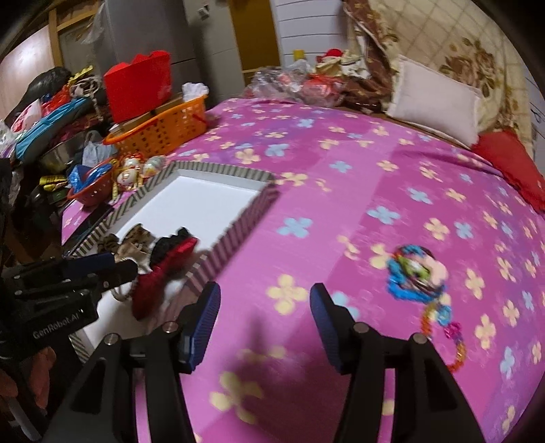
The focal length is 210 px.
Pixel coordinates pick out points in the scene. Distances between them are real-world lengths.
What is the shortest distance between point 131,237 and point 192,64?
1.39 meters

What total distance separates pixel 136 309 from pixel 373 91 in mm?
952

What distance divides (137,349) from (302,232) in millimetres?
211

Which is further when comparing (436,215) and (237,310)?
(436,215)

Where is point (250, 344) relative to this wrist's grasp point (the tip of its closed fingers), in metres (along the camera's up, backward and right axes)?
(-0.061, -0.036, -0.012)

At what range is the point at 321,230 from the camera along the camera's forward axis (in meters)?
0.24

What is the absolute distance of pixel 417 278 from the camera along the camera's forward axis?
16.1 cm

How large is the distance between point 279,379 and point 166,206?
0.993ft

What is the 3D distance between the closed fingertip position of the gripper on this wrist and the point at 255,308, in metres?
0.07

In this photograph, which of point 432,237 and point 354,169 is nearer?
point 432,237

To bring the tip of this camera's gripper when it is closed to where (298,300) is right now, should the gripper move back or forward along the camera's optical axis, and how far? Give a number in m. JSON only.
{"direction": "forward", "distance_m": 0.059}

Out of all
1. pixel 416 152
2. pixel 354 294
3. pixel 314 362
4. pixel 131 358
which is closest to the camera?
pixel 131 358

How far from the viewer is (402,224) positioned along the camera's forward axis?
0.746 ft

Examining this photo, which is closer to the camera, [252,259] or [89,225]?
[252,259]

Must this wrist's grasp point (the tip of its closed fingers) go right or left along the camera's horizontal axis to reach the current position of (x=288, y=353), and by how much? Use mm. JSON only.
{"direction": "right", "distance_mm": 21}

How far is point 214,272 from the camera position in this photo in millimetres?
214

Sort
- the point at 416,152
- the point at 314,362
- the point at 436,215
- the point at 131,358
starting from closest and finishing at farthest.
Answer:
the point at 131,358 → the point at 314,362 → the point at 436,215 → the point at 416,152

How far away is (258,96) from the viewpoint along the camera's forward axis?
0.75 meters

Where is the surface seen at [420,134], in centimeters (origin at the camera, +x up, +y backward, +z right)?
(26.9, -40.0, 43.0)

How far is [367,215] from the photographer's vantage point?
0.25m

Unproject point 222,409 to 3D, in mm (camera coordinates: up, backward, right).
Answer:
(-147, -125, -33)

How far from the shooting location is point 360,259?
0.21 meters

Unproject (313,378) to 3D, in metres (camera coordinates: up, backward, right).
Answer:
(-0.118, -0.136, 0.041)

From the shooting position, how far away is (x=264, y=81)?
70.9 centimetres

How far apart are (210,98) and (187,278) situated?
1798 millimetres

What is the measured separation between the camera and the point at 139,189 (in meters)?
0.32

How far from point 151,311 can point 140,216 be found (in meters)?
0.19
